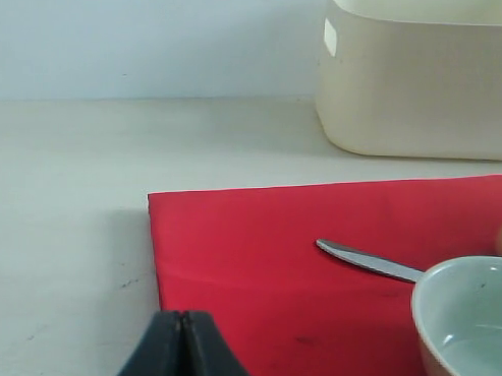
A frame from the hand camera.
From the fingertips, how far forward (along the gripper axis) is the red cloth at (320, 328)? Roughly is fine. Approximately 7 in
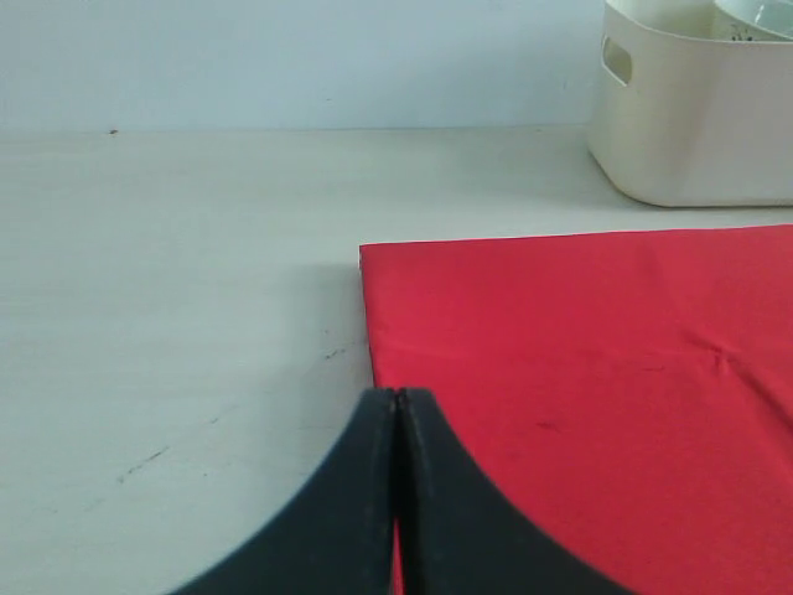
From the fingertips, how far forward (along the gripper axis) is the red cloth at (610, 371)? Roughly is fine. Approximately 8 in
